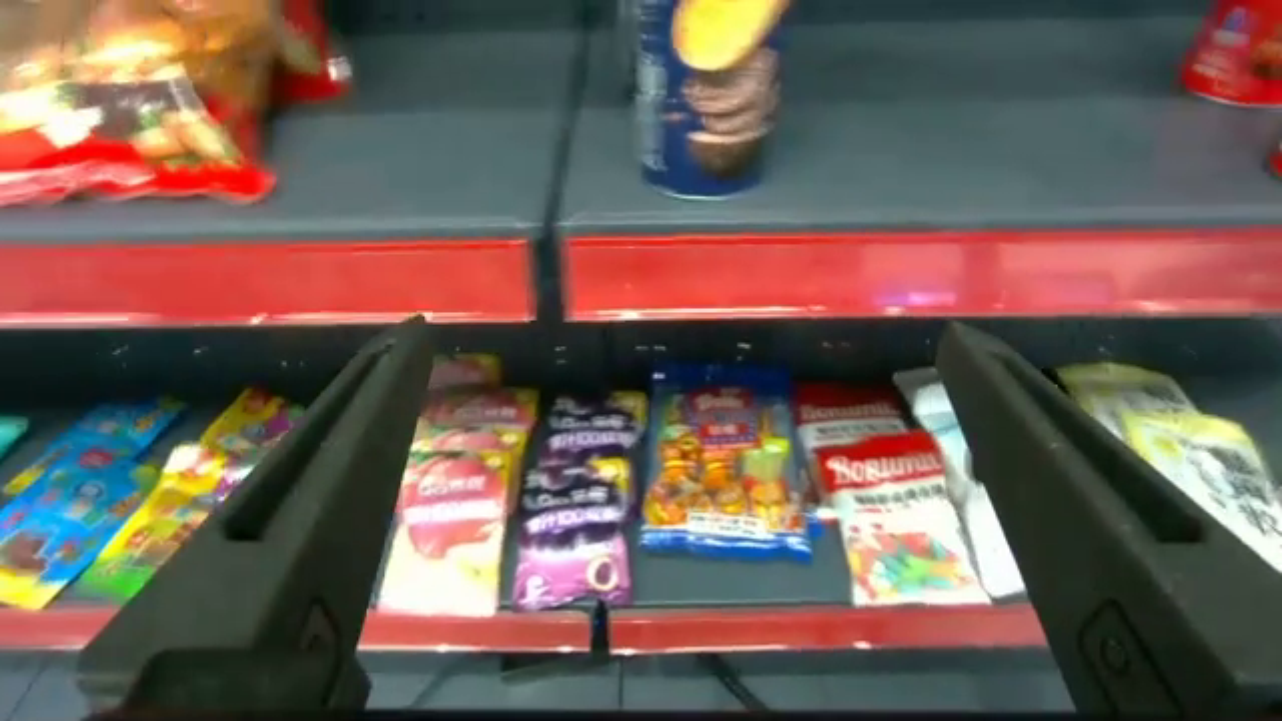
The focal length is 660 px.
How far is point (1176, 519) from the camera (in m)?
0.080
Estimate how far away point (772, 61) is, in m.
0.288
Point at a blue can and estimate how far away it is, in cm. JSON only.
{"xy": [706, 39], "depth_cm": 27.7}
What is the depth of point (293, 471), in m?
0.087
